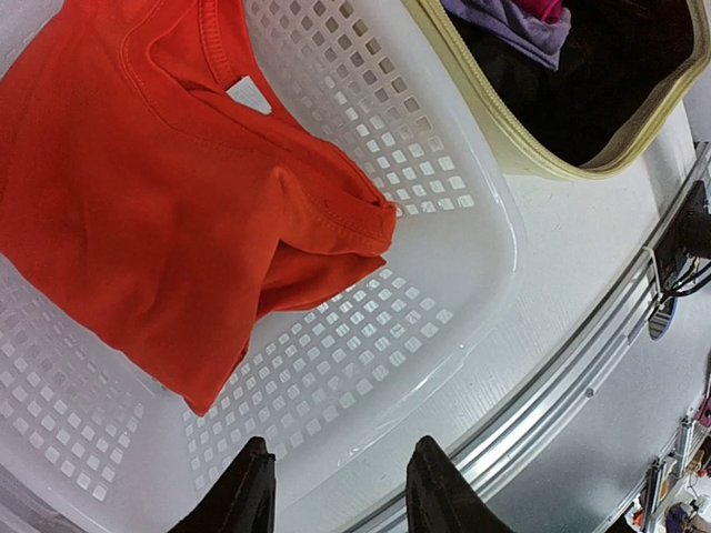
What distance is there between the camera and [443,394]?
0.300 metres

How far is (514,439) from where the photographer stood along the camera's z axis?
329mm

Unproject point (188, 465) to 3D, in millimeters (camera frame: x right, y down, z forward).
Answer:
(-92, 119, 185)

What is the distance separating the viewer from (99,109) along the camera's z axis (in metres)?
0.153

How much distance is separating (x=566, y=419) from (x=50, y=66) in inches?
21.01

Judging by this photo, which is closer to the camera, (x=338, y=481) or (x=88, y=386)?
(x=88, y=386)

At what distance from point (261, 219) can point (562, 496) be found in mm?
529

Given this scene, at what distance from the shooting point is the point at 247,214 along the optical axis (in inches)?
6.50

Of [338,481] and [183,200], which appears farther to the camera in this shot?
[338,481]

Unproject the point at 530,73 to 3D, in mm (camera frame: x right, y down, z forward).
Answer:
(133, -135, 230)

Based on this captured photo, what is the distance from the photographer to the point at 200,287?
17.3 cm

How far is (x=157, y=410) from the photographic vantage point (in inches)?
8.85

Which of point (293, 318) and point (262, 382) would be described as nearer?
point (262, 382)

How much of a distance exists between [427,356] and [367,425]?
0.043 meters

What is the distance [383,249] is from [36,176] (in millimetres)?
190

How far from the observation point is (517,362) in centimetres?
32.3

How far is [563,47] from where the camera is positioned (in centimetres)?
23.2
